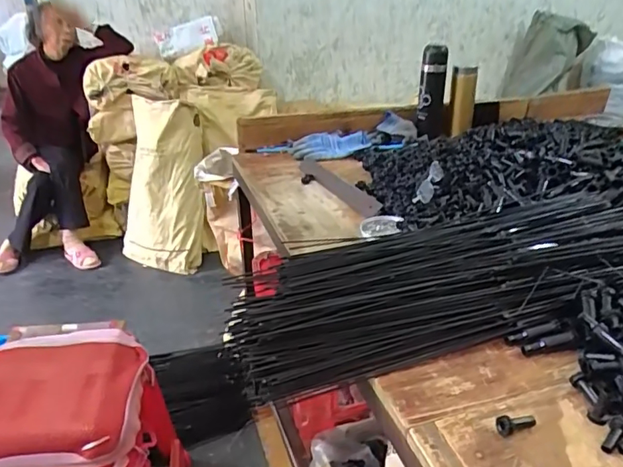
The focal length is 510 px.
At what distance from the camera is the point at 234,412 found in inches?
55.54

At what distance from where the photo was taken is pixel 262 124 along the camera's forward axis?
1190mm

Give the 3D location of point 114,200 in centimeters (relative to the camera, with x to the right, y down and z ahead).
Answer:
(-88.8, -15.1, 231.8)

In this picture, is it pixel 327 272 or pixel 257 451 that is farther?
pixel 257 451

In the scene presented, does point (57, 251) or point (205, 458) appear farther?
point (57, 251)

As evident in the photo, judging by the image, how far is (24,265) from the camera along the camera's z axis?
2078 millimetres

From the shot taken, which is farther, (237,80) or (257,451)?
(237,80)

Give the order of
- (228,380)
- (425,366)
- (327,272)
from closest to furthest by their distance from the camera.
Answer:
(425,366), (327,272), (228,380)

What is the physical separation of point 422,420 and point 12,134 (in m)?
2.154

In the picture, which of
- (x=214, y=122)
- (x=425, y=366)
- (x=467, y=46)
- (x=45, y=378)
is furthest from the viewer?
(x=467, y=46)

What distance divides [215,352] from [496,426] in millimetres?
1215

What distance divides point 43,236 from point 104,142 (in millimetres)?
472

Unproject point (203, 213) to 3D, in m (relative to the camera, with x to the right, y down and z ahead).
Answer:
(-0.445, -0.080, 2.111)

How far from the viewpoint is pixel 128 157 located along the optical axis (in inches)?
87.49

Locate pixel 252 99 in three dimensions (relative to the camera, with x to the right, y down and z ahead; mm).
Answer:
(-256, -576, 2221)

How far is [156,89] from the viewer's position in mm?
2103

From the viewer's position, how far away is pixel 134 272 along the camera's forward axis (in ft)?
6.961

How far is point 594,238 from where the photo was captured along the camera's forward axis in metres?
0.704

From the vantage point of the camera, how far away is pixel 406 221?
2.871 ft

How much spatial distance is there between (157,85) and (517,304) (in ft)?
6.123

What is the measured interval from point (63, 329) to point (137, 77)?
139.3 cm

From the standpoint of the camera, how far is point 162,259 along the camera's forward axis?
210.9 cm

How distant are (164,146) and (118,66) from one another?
18.40 inches
